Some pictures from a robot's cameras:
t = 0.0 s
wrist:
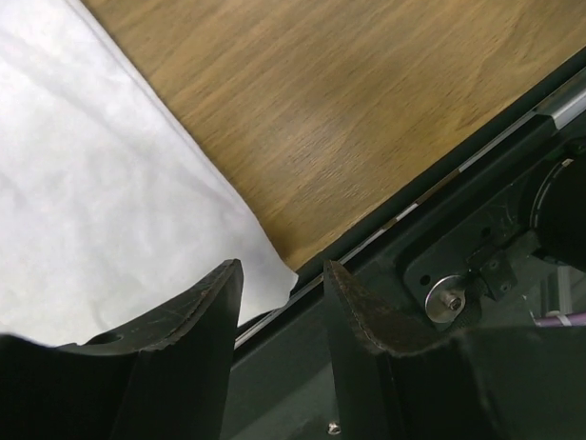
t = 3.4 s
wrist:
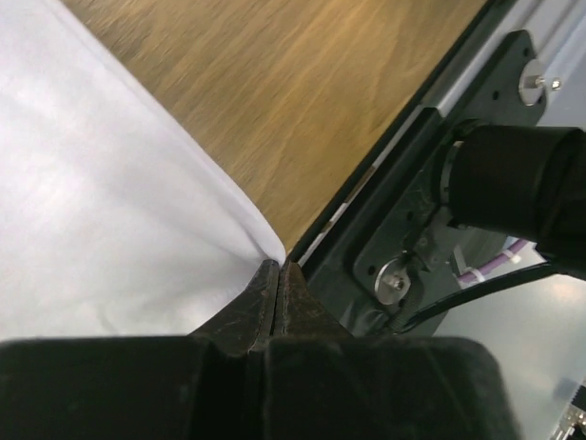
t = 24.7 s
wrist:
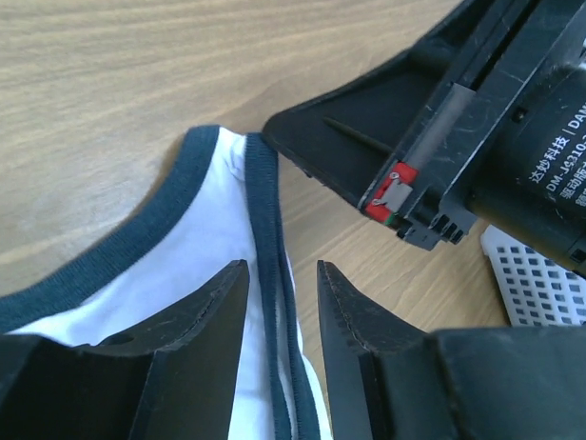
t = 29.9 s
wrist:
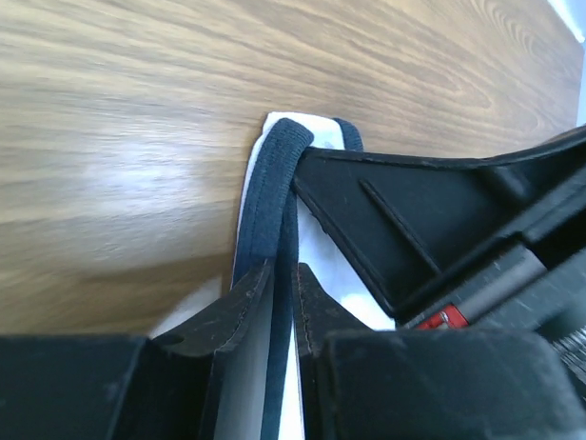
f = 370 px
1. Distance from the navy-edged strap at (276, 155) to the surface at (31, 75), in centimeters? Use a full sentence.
The surface at (31, 75) and the navy-edged strap at (276, 155) are 8.5 centimeters apart.
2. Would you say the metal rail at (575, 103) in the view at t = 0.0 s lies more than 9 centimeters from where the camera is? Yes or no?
yes
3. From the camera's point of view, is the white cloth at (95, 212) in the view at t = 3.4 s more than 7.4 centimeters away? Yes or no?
yes
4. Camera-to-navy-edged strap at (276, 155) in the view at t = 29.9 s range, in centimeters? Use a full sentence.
The estimated depth of the navy-edged strap at (276, 155) in the view at t = 29.9 s from the camera is 15.7 centimeters.
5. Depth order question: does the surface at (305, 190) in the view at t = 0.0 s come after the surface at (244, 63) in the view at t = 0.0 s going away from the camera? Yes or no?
yes
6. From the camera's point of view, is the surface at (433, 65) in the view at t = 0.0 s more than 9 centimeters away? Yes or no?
yes
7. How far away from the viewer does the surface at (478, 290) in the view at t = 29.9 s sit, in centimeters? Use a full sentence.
Looking through the camera, the surface at (478, 290) in the view at t = 29.9 s is about 11.8 centimeters away.
